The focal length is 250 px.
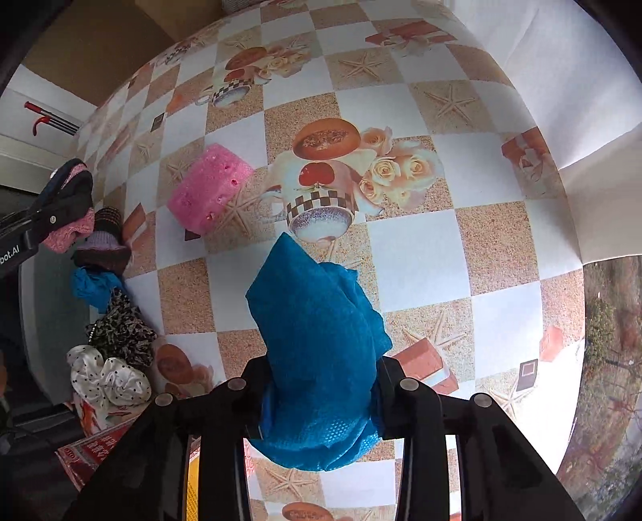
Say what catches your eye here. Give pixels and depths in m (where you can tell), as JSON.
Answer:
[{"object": "crumpled blue mesh cloth", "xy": [317, 345]}, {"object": "sponge", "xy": [209, 186], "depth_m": 0.171}]

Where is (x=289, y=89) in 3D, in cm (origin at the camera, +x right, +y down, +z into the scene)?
(-3.2, -17.3, 18.4)

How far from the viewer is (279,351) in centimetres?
8.5

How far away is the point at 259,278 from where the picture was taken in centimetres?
9.8

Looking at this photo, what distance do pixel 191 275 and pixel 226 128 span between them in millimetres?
143

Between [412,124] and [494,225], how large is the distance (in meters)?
0.101

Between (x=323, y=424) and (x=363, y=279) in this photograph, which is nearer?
(x=323, y=424)

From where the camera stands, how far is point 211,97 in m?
0.202

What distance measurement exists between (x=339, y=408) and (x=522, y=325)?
0.527 feet

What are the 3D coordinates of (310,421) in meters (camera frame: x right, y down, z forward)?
(-0.004, 0.049, 0.072)

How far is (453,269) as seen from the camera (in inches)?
6.10

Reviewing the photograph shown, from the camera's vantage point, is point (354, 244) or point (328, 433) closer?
point (328, 433)

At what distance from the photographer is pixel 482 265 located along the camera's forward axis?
0.150 metres

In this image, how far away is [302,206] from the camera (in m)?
0.177

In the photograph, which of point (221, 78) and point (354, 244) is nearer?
point (354, 244)

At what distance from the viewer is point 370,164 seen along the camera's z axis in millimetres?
168

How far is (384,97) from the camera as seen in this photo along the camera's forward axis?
6.57 inches

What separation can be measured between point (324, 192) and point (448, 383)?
169 millimetres
